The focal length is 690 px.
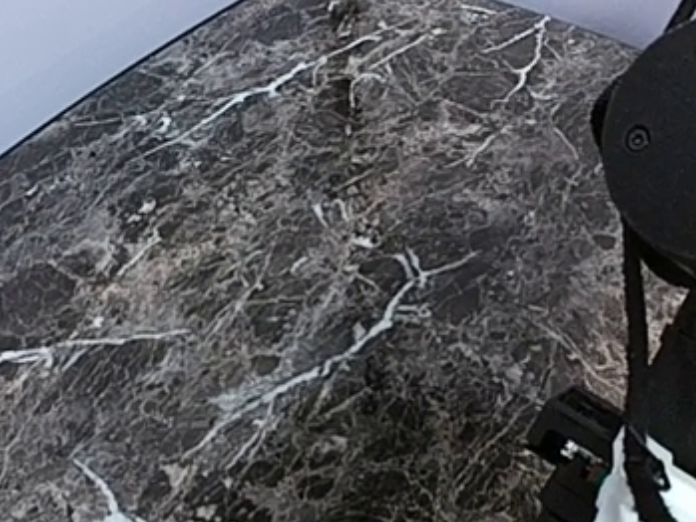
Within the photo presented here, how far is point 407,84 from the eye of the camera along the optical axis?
0.59 m

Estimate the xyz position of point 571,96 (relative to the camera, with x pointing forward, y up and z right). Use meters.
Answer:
(0.577, 0.146, 0.199)

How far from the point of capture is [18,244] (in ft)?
1.55

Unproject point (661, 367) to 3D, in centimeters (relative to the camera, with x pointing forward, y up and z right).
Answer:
(19.7, -3.2, 9.8)

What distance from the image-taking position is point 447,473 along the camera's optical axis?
13.69 inches

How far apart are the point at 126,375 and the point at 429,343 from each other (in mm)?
183

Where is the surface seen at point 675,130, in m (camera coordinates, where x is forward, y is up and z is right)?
(0.138, 0.029, 0.072)

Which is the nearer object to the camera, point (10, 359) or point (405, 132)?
point (10, 359)

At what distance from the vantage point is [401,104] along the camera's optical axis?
1.874ft

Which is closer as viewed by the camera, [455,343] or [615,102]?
[615,102]

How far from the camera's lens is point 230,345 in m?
0.41

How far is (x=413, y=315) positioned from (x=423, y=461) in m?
0.10

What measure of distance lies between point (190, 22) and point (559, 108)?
1.332 feet

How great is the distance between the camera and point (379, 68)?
24.15 inches

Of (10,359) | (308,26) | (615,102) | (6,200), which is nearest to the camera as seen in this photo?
(615,102)

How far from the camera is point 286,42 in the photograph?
2.141 ft

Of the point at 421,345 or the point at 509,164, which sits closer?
the point at 421,345

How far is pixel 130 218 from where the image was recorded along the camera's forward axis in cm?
48.6

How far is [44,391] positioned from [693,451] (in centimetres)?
35.5

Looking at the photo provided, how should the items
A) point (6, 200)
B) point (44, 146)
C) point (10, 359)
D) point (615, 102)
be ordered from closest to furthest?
point (615, 102), point (10, 359), point (6, 200), point (44, 146)

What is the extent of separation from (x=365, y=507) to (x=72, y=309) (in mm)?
234

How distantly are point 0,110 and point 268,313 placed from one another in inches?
13.56

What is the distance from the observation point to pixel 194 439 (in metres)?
0.36
